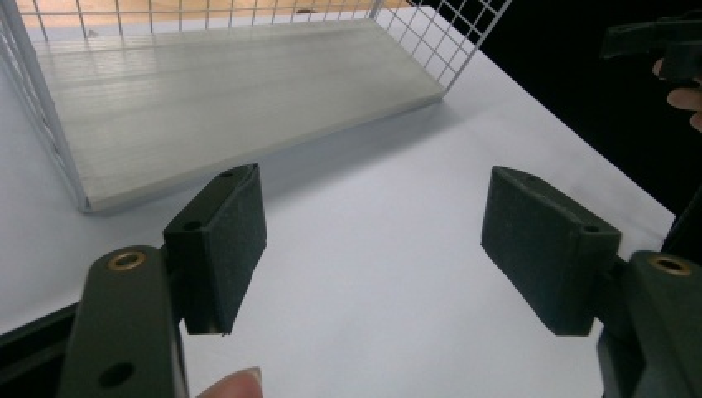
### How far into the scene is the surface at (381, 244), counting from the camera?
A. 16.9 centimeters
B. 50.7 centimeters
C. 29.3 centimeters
C

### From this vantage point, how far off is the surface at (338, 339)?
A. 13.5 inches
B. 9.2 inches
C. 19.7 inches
B

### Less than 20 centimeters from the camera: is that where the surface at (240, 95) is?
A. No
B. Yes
A

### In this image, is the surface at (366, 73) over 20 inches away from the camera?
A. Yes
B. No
B

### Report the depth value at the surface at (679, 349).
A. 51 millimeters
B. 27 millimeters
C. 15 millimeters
A

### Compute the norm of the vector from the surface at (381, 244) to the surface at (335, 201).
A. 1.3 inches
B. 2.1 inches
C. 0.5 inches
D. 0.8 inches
B

